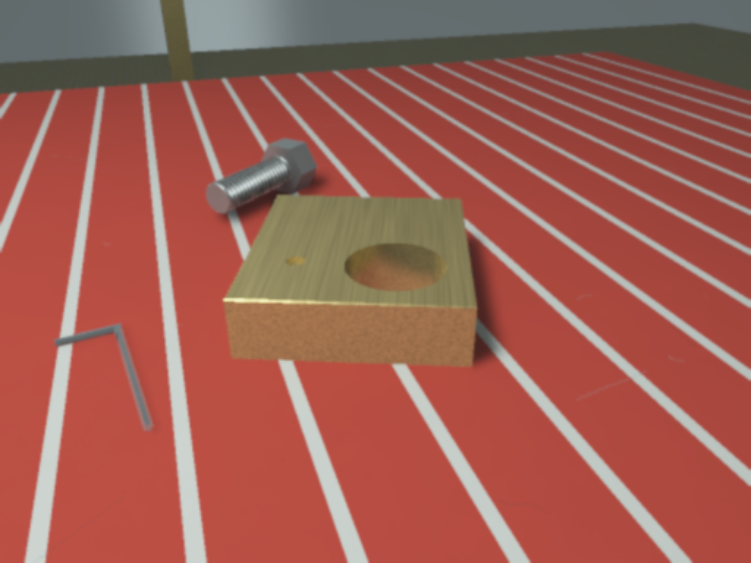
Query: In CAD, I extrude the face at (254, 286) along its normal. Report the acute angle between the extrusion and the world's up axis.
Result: about 0 deg
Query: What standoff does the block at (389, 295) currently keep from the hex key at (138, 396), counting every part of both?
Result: about 3.7cm
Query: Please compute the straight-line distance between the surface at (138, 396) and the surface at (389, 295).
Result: about 10.4cm
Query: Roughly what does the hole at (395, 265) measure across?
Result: about 4.5cm
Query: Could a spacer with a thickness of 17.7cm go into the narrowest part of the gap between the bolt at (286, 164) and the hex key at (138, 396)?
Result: nope
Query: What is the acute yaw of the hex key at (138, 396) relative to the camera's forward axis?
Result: about 27 deg
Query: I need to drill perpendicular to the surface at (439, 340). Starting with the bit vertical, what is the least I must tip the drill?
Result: about 90 deg
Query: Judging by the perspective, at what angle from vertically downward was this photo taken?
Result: about 61 deg
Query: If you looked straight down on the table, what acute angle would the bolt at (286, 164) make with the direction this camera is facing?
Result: about 32 deg
